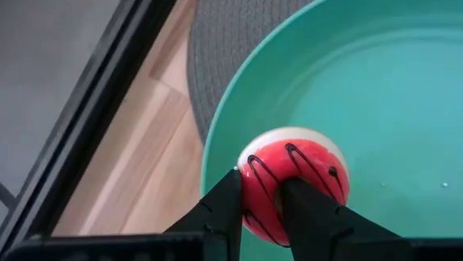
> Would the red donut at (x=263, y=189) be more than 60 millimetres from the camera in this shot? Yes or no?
Yes.
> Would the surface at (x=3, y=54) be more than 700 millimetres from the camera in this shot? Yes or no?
Yes.
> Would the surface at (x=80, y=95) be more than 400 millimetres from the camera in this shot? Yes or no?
No.
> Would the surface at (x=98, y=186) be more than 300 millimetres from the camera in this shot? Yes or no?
No.
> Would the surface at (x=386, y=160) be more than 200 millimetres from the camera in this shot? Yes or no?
No.
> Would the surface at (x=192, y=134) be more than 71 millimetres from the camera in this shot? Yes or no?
Yes.
